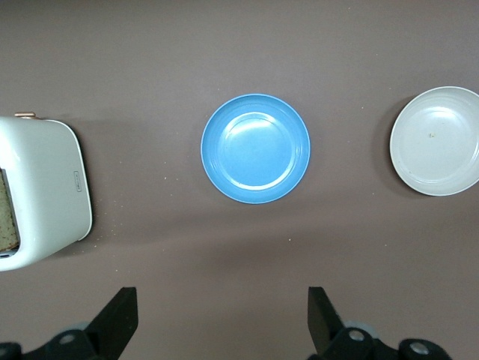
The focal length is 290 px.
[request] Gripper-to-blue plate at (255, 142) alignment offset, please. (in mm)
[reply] right 35 mm and up 105 mm
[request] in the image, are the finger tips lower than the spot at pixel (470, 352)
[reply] no
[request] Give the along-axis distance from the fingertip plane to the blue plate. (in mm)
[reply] 389 mm
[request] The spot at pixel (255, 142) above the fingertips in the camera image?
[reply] yes
